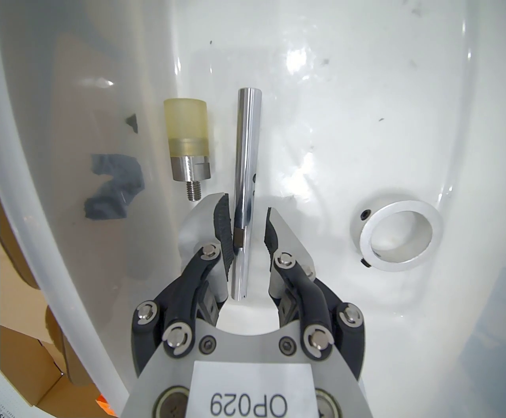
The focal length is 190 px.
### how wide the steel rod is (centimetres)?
Maybe 1.3 centimetres.

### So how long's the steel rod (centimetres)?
Roughly 15.3 centimetres at its longest.

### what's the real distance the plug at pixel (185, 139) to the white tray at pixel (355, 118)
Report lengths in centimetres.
I get 10.1 centimetres.

